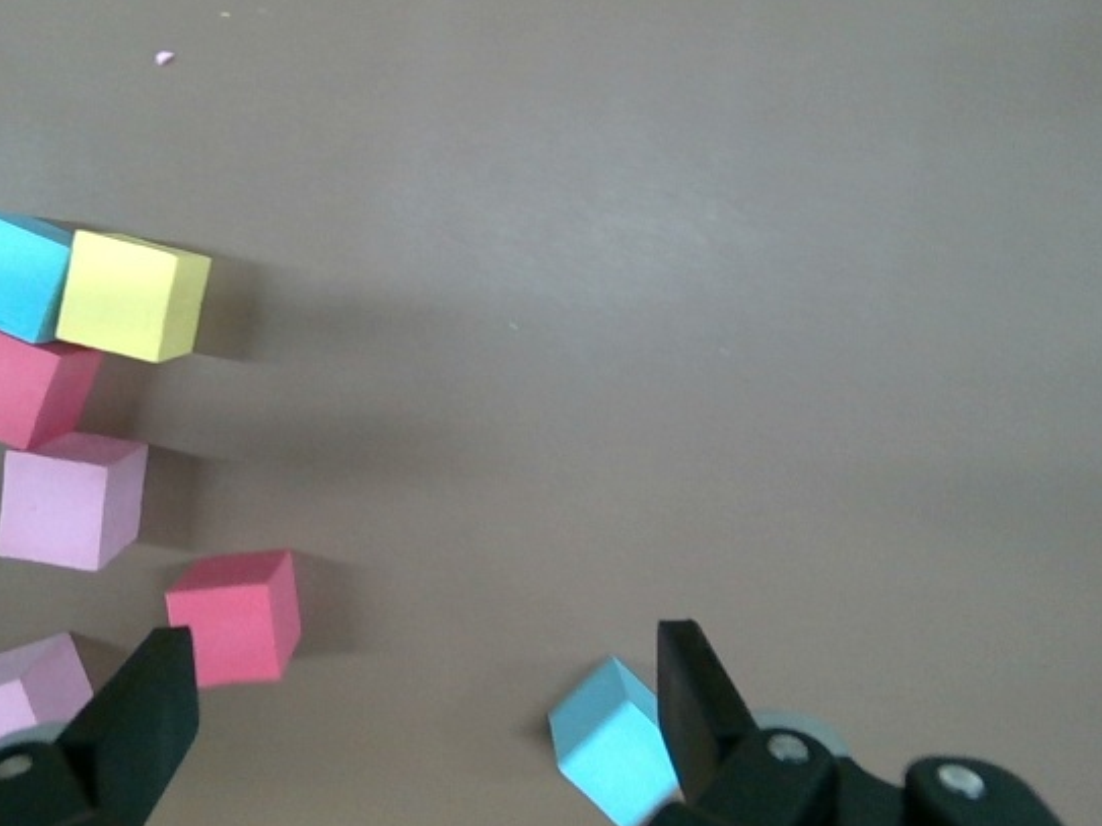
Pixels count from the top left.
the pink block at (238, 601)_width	6.8 centimetres
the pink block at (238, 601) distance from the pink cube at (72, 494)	11.3 centimetres
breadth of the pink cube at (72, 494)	7.8 centimetres
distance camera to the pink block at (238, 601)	45.4 centimetres
